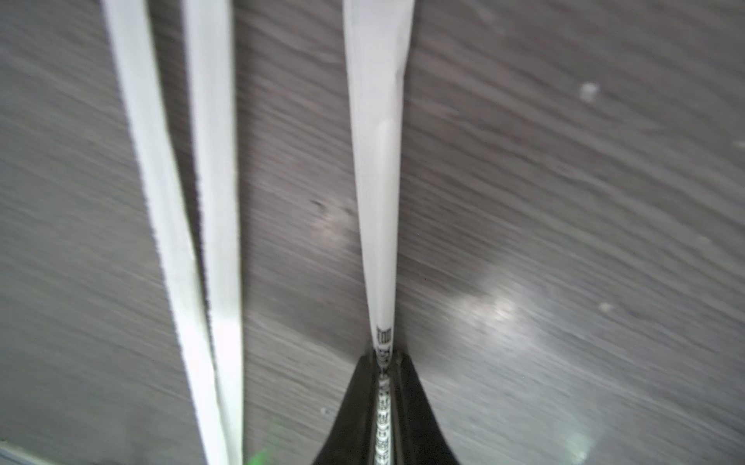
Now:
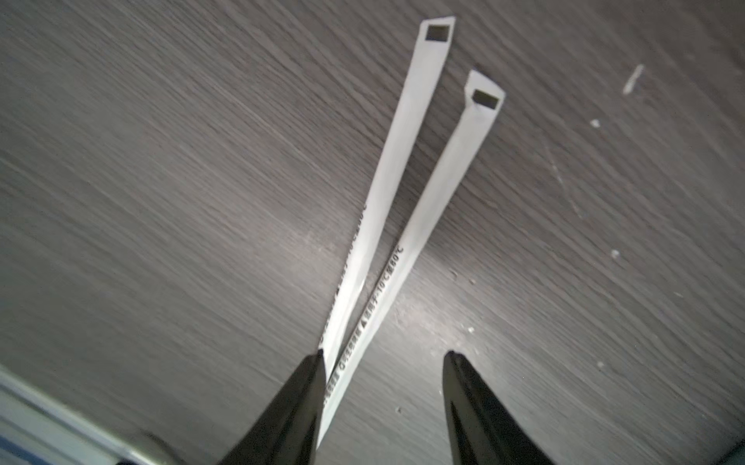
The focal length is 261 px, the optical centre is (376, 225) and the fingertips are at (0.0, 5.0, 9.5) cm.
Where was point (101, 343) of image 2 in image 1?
out of view
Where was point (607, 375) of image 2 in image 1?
[621, 323]
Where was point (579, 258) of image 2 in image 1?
[519, 119]
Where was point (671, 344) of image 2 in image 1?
[742, 251]
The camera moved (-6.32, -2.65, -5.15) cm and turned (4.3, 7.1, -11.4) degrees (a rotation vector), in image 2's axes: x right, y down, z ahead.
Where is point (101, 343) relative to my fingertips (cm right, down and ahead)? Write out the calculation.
In image 1: out of view, so can't triangulate
Depth ≈ 15.6 cm
Right of the camera ≈ -16.6 cm
Down from the camera ≈ 6.6 cm
From the fingertips = (right, down, depth) − fingertips = (-16.6, 6.6, 15.6) − (0.0, 5.0, 9.5) = (-16.6, 1.6, 6.1) cm
Would the fingertips close on that exact spot? no
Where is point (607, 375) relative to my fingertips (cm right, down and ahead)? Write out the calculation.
In image 1: (621, 323)
Lens distortion: small
With the camera's turn undone = (621, 323) rotated by (-4.3, -7.1, 11.4) degrees = (550, 376)
Shift in x = 550 − 607 = -57 px
Pixels from centre = 550 − 376 = 174 px
Depth = (focal length × move right − pixels from centre × move ahead) / shift = (261 × (-6.32) − 174 × (-5.15)) / (-57) = (-1649.52 − (-896.1)) / (-57) = -753.42 / (-57) = 13.2 cm
Right of the camera ≈ 11.7 cm
Down from the camera ≈ 7.2 cm
From the fingertips = (right, down, depth) − fingertips = (11.7, 7.2, 13.2) − (0.0, 5.0, 9.5) = (11.7, 2.2, 3.7) cm
Would the fingertips close on that exact spot? no
